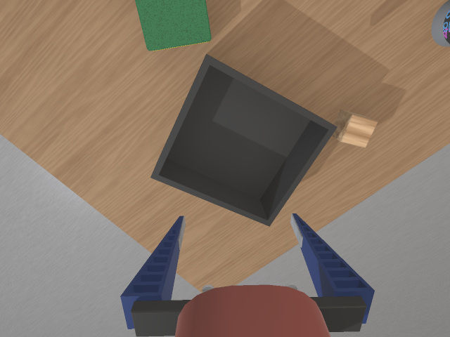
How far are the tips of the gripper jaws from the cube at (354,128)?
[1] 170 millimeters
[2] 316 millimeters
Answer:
1
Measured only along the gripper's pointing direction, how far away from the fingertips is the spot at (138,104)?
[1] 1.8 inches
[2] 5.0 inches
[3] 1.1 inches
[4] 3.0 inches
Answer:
2
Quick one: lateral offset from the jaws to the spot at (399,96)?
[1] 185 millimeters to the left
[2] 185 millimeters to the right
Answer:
2
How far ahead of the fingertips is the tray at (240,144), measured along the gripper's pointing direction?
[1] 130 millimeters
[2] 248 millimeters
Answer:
1
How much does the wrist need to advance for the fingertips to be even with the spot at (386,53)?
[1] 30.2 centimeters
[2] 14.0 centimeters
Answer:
2
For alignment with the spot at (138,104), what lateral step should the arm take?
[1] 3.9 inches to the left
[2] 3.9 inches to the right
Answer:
1
